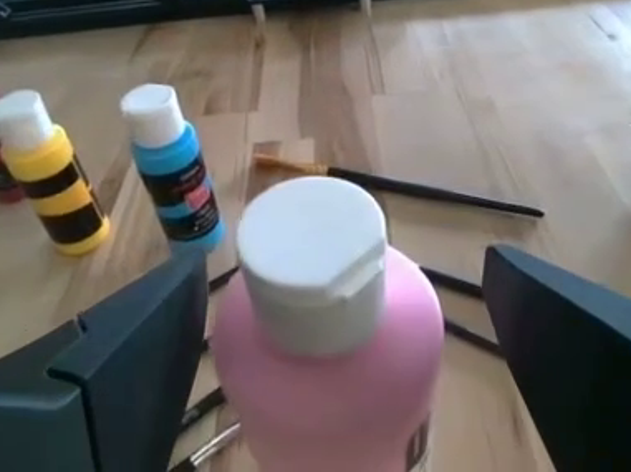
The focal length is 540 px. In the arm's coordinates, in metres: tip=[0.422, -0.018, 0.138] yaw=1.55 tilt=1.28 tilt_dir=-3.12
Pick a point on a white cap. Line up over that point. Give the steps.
White cap: pixel (312, 234)
Going straight down, the gripper lands at: (357, 264)
Gap right in the picture ≈ -0.008 m
Gap up in the picture ≈ -0.008 m (as if seen from straight overhead; perspective puts the point's pixel above the landing spot)
Picture right, in the arm's axes = (cos(yaw), sin(yaw)) = (cos(1.55), sin(1.55)) = (0.021, 1.000)
Picture up, in the arm's axes = (-sin(yaw), cos(yaw)) = (-1.000, 0.021)
Move = gap right × picture right + gap up × picture up = -0.008 × (0.021, 1.000) + (-0.008) × (-1.000, 0.021) = (0.008, -0.008) m
Goal = tip + move = (0.422, -0.018) + (0.008, -0.008) = (0.430, -0.026) m
Length of the move = √(0.008² + (-0.008)²) = 0.011 m
Lined up before moving (within 0.02 m)? 0.011 < 0.02, so yes
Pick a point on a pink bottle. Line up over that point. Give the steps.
Pink bottle: pixel (325, 345)
Going straight down, the gripper lands at: (357, 264)
Gap right in the picture ≈ -0.008 m
Gap up in the picture ≈ -0.018 m
Picture right, in the arm's axes = (cos(yaw), sin(yaw)) = (cos(1.55), sin(1.55)) = (0.021, 1.000)
Picture up, in the arm's axes = (-sin(yaw), cos(yaw)) = (-1.000, 0.021)
Move = gap right × picture right + gap up × picture up = -0.008 × (0.021, 1.000) + (-0.018) × (-1.000, 0.021) = (0.018, -0.008) m
Goal = tip + move = (0.422, -0.018) + (0.018, -0.008) = (0.440, -0.026) m
Length of the move = √(0.018² + (-0.008)²) = 0.01970 m
Lined up before moving (within 0.02 m)? 0.01970 < 0.02, so yes
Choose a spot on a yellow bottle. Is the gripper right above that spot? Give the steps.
Yellow bottle: pixel (38, 156)
Going straight down, the gripper lands at: (357, 264)
Gap right in the picture ≈ -0.159 m
Gap up in the picture ≈ 0.148 m
Picture right, in the arm's axes = (cos(yaw), sin(yaw)) = (cos(1.55), sin(1.55)) = (0.021, 1.000)
Picture up, in the arm's axes = (-sin(yaw), cos(yaw)) = (-1.000, 0.021)
Move = gap right × picture right + gap up × picture up = -0.159 × (0.021, 1.000) + 0.148 × (-1.000, 0.021) = (-0.151, -0.156) m
Goal = tip + move = (0.422, -0.018) + (-0.151, -0.156) = (0.271, -0.174) m
Length of the move = √((-0.151)² + (-0.156)²) = 0.217 m
Lined up (within 0.02 m)? 0.217 ≥ 0.02, so no
